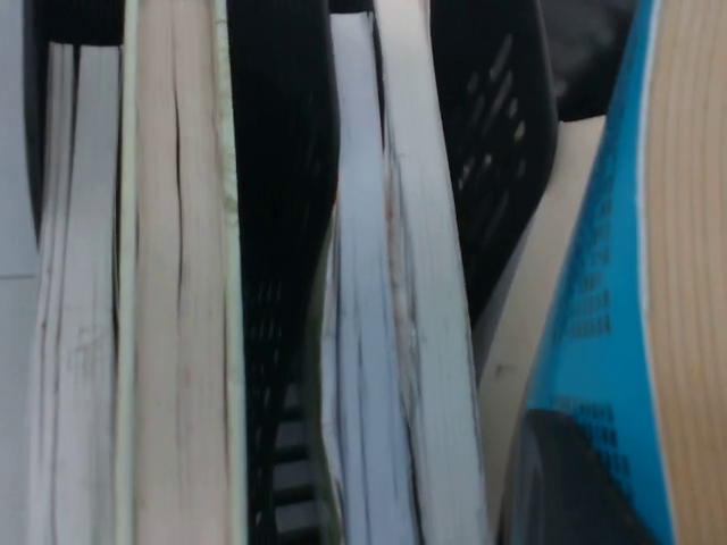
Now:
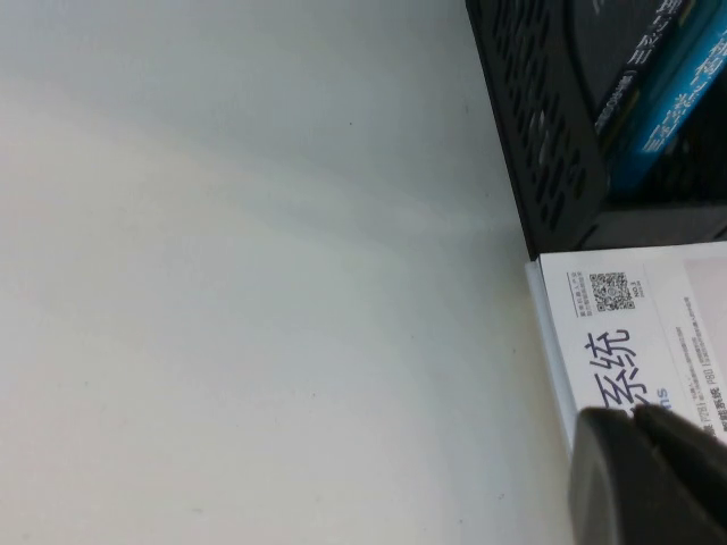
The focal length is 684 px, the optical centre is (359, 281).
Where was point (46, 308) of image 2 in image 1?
out of view
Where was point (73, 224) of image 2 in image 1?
out of view
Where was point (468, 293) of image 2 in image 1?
out of view
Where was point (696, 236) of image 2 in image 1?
out of view
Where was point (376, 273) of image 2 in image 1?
out of view
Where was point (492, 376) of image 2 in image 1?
out of view
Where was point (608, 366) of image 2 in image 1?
out of view
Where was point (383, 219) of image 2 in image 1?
out of view
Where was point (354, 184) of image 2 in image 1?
out of view
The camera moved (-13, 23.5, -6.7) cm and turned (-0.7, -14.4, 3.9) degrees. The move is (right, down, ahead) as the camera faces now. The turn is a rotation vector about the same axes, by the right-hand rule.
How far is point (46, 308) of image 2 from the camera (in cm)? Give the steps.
Same point in image 1: out of view, so can't triangulate
Depth by eye: about 39.2 cm
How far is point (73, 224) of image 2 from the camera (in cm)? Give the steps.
Same point in image 1: out of view, so can't triangulate
Depth by eye: about 41.9 cm
